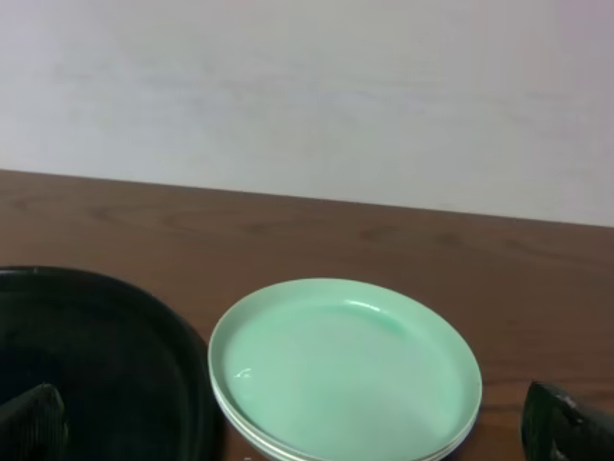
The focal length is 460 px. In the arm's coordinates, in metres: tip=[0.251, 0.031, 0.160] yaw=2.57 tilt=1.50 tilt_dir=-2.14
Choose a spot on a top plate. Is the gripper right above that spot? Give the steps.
Top plate: at (346, 373)
Spot straight below the gripper: below the picture
Error right in the picture ~ 0.044 m
Error up in the picture ~ 0.187 m
Picture right, in the arm's axes = (cos(yaw), sin(yaw)) = (cos(2.57), sin(2.57)) = (-0.841, 0.541)
Picture up, in the arm's axes = (-sin(yaw), cos(yaw)) = (-0.541, -0.841)
Move = error right * picture right + error up * picture up = 0.044 * (-0.841, 0.541) + 0.187 * (-0.541, -0.841) = (-0.138, -0.133) m
Target = tip + move = (0.251, 0.031) + (-0.138, -0.133) = (0.113, -0.102) m
Distance to move = sqrt((-0.138)**2 + (-0.133)**2) = 0.192 m
Lined up (within 0.02 m)? 0.192 >= 0.02, so no
